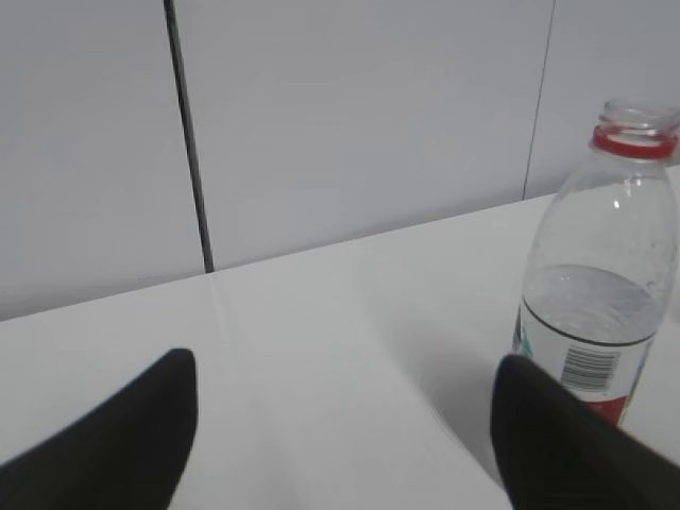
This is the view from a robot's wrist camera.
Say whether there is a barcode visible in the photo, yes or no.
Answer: Yes, there is.
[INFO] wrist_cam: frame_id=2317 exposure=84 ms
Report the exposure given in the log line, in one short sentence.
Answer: The exposure is 84 ms.
depth of pixel column 316, row 304
A rough figure will do.
Answer: Approximately 0.47 m.
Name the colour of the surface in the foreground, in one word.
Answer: White
which of pixel column 251, row 224 and the bottle at column 607, row 308 does the camera see from farther away
Answer: Pixel column 251, row 224.
Compute the depth of pixel column 261, row 140 in camera coordinates. A rough figure will do.
Answer: Approximately 0.49 m.
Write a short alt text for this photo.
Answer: Open clear bottle on a white surface
